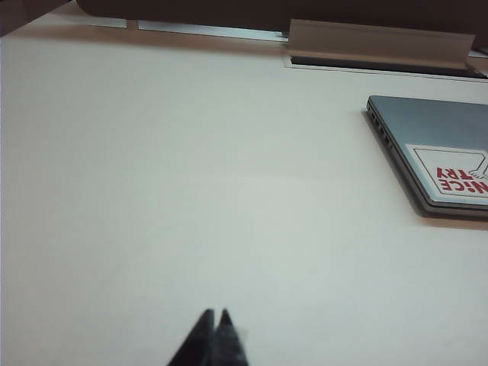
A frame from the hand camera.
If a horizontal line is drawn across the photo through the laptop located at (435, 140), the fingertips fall below it.
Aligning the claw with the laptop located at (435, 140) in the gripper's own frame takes 21.6 cm to the right and 6.9 cm down.
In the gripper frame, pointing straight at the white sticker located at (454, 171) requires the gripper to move down.
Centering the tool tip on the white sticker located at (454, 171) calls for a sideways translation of 21.1 cm to the right.
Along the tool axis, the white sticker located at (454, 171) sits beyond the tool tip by 24.8 cm.
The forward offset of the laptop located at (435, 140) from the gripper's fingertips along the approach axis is 30.8 cm.
